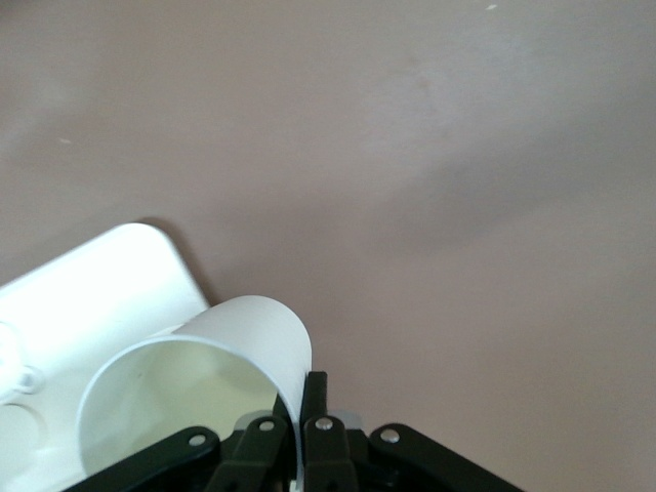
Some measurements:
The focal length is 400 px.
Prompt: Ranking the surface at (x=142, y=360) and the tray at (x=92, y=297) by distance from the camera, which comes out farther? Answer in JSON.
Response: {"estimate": "tray at (x=92, y=297)"}

